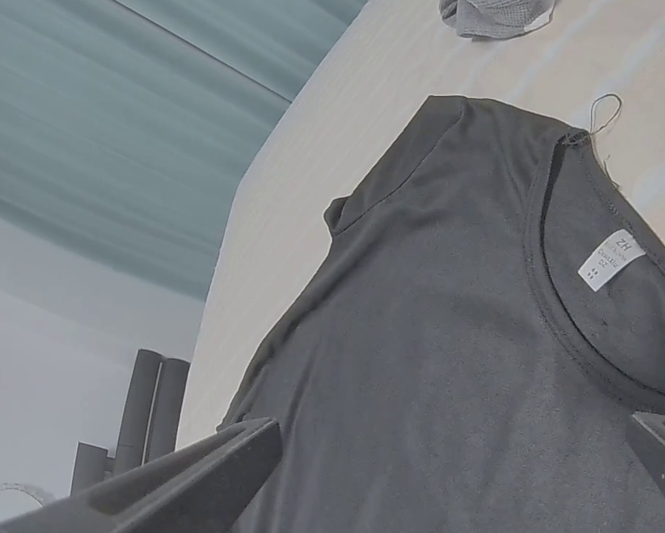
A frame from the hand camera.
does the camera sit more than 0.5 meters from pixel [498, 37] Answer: No.
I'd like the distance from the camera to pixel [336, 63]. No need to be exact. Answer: 94 centimeters or so.
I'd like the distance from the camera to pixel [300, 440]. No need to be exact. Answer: Looks like 35 centimeters.
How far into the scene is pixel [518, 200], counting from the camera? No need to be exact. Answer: Looks like 21 centimeters.
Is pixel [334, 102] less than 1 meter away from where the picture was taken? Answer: Yes.
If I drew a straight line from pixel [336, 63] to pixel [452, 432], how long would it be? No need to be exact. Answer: About 98 centimeters.
